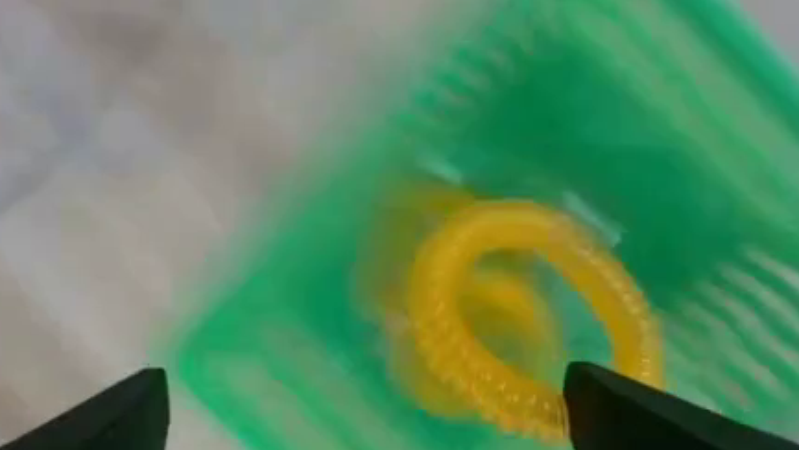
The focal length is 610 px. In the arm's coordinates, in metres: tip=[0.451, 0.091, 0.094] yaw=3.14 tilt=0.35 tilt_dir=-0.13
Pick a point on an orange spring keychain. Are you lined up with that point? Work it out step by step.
Orange spring keychain: pixel (526, 321)
Where the gripper would land: (460, 268)
Gap right in the picture ≈ 0.022 m
Gap up in the picture ≈ -0.012 m
Picture right, in the arm's axes = (cos(yaw), sin(yaw)) = (cos(3.14), sin(3.14)) = (-1.000, 0.002)
Picture up, in the arm's axes = (-sin(yaw), cos(yaw)) = (-0.002, -1.000)
Move = gap right × picture right + gap up × picture up = 0.022 × (-1.000, 0.002) + (-0.012) × (-0.002, -1.000) = (-0.022, 0.012) m
New position = tip + move = (0.451, 0.091) + (-0.022, 0.012) = (0.429, 0.103) m
Distance to move = √((-0.022)² + 0.012²) = 0.025 m
Lined up (within 0.02 m)? 0.025 ≥ 0.02, so no
